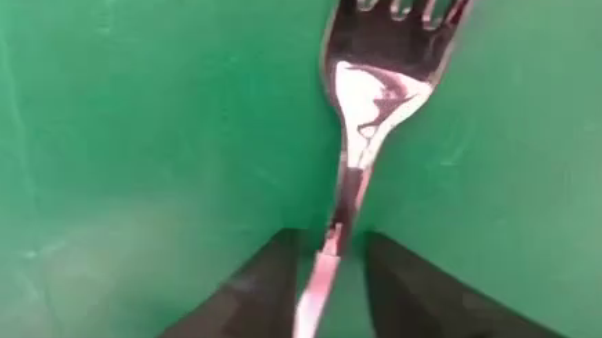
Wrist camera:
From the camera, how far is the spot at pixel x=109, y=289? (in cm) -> 10.8
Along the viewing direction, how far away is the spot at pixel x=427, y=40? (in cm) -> 8.5
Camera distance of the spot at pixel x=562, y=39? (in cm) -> 9.1
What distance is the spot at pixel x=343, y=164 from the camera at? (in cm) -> 9.4
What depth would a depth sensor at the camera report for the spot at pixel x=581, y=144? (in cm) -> 10.1
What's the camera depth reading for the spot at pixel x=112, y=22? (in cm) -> 8.6
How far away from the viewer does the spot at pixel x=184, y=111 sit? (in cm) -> 9.3
